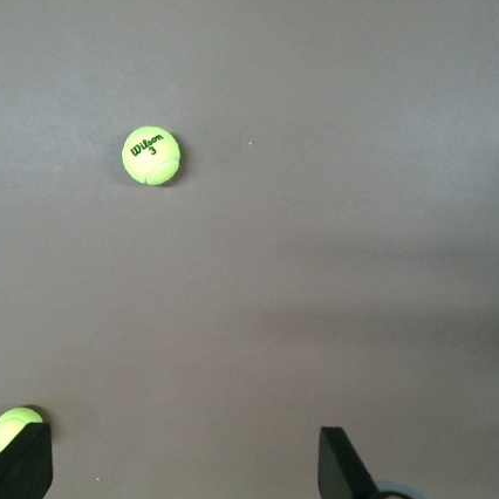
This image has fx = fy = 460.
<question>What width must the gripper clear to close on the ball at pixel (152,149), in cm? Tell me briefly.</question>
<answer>Somewhere near 6.7 centimetres.</answer>
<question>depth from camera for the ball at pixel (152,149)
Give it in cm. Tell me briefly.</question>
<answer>Looks like 52.2 centimetres.</answer>
